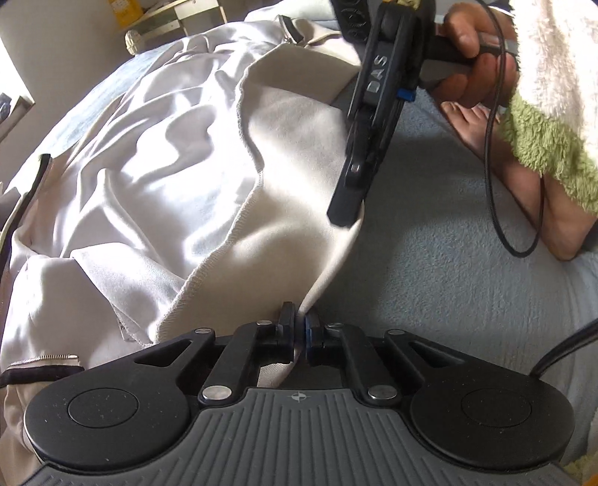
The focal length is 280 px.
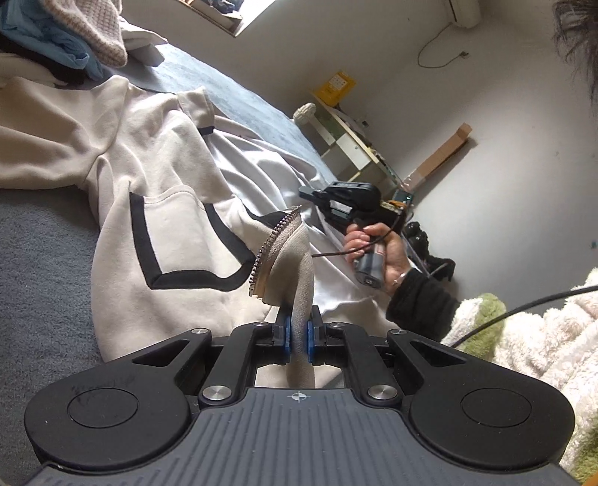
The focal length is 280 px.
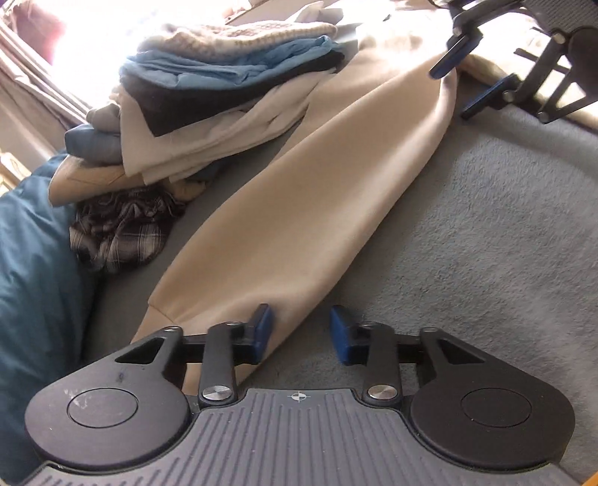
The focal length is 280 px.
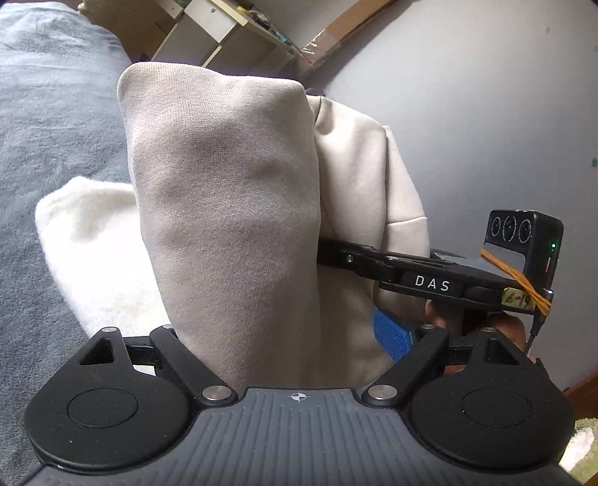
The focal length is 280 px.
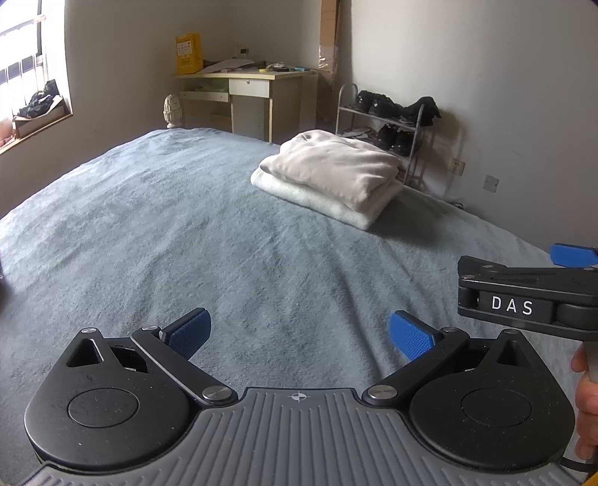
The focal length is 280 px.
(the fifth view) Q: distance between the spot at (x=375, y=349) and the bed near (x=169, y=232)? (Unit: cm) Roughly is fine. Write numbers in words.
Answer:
forty-two centimetres
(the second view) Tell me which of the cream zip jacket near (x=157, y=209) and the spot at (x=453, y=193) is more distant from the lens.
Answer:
the spot at (x=453, y=193)
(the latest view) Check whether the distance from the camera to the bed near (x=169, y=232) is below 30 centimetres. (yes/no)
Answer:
no
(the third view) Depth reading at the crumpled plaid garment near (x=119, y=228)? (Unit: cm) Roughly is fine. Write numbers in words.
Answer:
thirty centimetres
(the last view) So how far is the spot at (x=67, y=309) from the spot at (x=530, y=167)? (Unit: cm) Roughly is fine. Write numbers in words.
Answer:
one hundred eighty-eight centimetres
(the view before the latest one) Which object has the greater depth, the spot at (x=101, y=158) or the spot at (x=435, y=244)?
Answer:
the spot at (x=435, y=244)
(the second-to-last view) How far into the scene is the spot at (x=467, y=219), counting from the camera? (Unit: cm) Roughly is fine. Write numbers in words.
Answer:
one hundred nine centimetres
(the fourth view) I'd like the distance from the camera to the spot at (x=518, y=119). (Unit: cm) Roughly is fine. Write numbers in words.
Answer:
eighty-five centimetres
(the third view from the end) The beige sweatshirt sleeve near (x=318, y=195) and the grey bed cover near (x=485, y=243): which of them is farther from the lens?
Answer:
the beige sweatshirt sleeve
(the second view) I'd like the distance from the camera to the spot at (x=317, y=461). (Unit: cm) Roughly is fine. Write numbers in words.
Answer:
four centimetres
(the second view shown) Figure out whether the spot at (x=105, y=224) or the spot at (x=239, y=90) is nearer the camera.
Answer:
the spot at (x=105, y=224)
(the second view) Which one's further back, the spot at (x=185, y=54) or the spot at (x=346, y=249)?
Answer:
the spot at (x=185, y=54)
